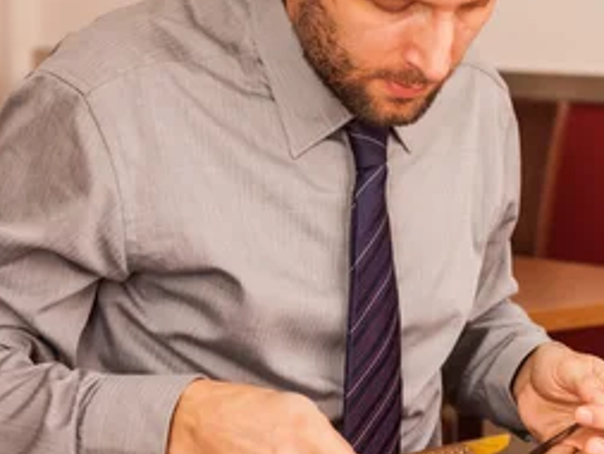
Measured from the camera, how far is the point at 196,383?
1532 millimetres

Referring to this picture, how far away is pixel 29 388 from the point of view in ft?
5.23

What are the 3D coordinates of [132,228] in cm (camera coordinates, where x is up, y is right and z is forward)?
(0, -15, 176)

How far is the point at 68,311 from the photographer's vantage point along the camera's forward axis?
1754 millimetres

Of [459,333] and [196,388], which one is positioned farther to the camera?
[459,333]

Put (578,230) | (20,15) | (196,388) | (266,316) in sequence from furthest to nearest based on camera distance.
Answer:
(20,15) > (578,230) > (266,316) > (196,388)

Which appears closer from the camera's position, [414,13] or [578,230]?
[414,13]

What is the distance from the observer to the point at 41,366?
1.62 meters

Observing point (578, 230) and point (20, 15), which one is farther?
point (20, 15)

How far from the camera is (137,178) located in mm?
1769

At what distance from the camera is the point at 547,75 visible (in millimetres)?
4166

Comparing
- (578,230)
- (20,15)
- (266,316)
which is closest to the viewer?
(266,316)

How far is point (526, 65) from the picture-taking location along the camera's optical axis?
424 cm

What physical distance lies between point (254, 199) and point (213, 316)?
0.12 meters

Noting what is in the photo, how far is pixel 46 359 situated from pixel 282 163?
11.3 inches

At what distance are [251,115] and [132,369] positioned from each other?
0.27 meters

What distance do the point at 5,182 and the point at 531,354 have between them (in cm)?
54

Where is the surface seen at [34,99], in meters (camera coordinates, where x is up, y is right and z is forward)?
(0.12, -0.25, 1.80)

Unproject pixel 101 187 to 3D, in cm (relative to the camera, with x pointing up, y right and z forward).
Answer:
(4, -18, 174)

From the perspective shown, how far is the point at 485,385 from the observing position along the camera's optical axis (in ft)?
6.39

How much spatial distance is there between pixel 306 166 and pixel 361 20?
163 millimetres

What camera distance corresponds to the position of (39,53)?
5.84 metres

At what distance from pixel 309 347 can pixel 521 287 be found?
138cm
